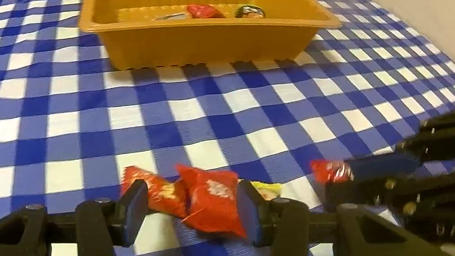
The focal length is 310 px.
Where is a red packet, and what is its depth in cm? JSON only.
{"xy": [204, 11], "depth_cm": 35.6}
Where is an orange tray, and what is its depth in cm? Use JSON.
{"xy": [202, 41], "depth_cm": 30.9}
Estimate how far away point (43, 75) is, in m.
0.302
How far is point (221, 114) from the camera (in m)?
0.284
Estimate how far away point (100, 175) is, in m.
0.220
